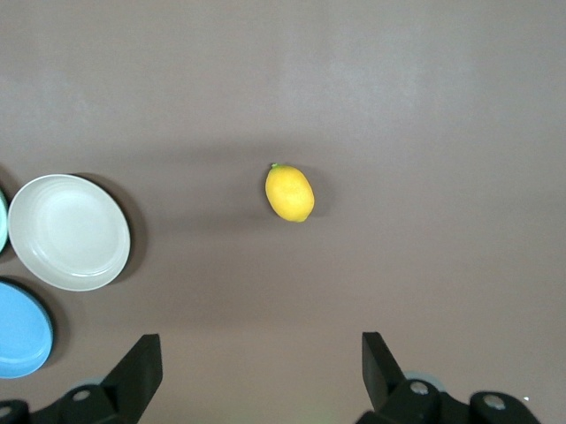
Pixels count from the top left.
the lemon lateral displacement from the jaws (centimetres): 2.0 right
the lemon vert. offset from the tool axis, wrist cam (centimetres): 5.1 up
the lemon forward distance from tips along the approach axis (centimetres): 31.2
